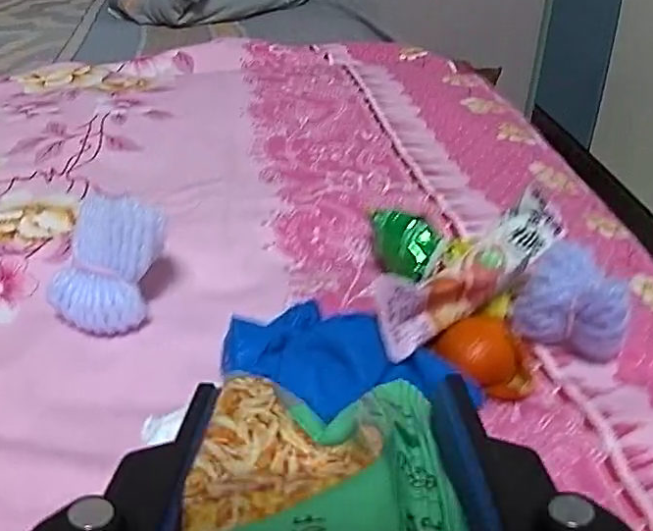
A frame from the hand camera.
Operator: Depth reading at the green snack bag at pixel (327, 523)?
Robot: approximately 8 cm
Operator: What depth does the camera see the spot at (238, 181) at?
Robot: approximately 48 cm
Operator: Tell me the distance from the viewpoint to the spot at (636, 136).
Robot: approximately 135 cm
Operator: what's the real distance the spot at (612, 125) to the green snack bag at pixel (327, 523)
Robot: approximately 161 cm
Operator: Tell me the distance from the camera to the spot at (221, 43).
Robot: approximately 81 cm
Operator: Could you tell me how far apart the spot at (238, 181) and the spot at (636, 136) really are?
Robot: approximately 124 cm
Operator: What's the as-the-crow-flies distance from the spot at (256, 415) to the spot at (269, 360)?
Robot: approximately 18 cm
